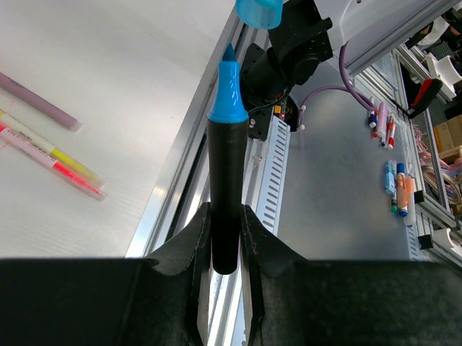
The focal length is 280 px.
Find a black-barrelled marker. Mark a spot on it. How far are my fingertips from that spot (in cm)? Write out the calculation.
Where the fingertips would meet: at (228, 212), depth ≈ 14.9 cm
Black-barrelled marker: at (225, 181), depth ≈ 11.2 cm
Ahead = object depth − fingertip depth = 11.2 − 14.9 = -3.7 cm
Right of the fingertips ≈ -0.1 cm
Down from the fingertips ≈ -1.7 cm
Distance = √(ahead² + right² + down²) = √((-3.7)² + (-0.1)² + (-1.7)²) = 4.1 cm
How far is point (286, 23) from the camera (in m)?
0.352
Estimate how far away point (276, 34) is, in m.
0.364
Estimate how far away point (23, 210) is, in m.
0.231
